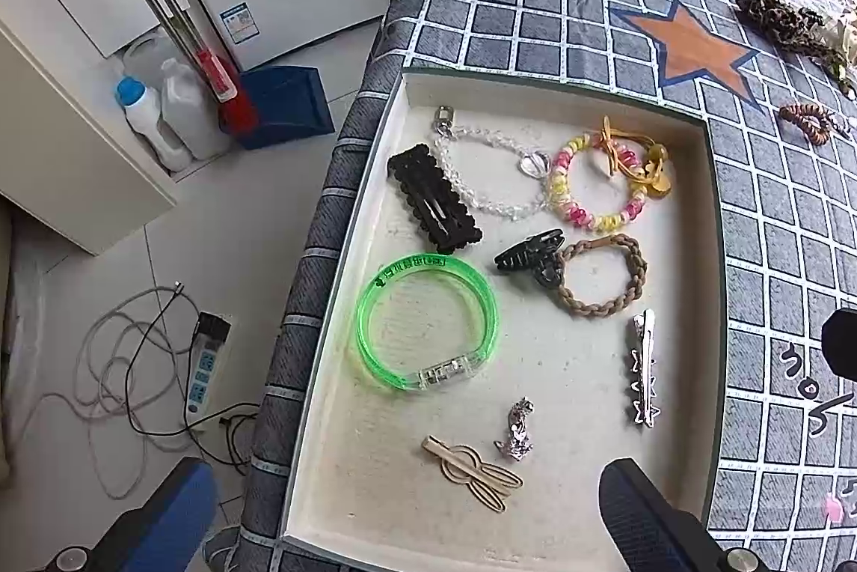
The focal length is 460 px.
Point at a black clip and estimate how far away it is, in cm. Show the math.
Pixel: (534, 254)
Edges: (495, 258), (560, 259)
Span in pixels = √((560 − 495)² + (259 − 258)²) = 65 px
Physical span ≈ 3.7 cm
Depth = focal length × physical span ÷ span in pixels = 460 × 3.7 ÷ 65 = 26.2 cm
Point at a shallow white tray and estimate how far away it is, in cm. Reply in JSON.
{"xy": [372, 501], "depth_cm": 23.8}
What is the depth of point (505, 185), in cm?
27.6
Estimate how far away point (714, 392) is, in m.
0.207
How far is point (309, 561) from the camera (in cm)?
23.4
